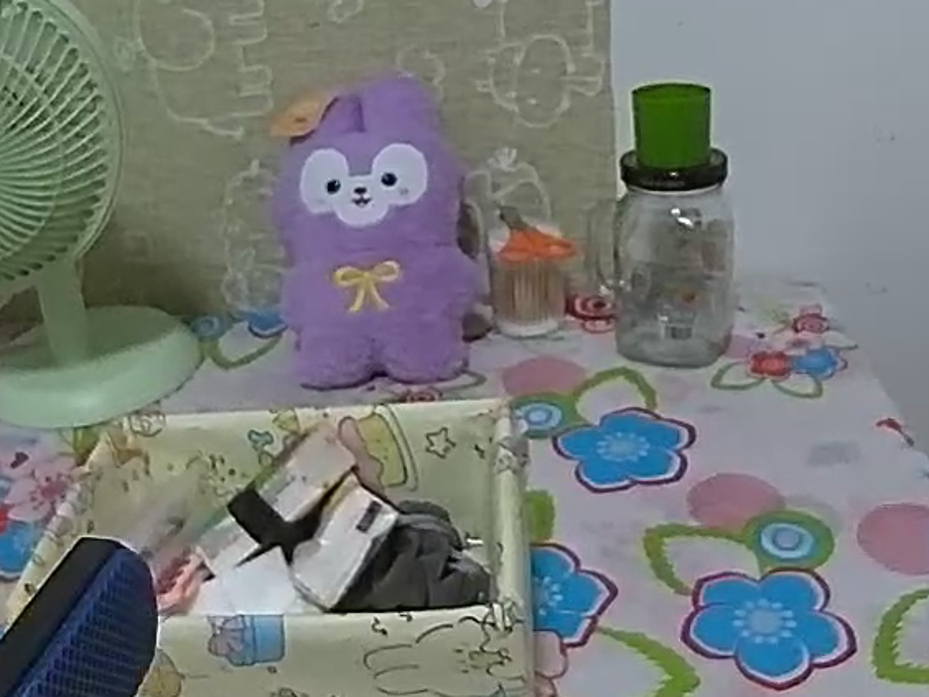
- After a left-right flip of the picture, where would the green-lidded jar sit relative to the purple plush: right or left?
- left
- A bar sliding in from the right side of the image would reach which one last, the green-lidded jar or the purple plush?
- the purple plush
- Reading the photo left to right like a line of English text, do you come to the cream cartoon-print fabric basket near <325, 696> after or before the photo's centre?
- before
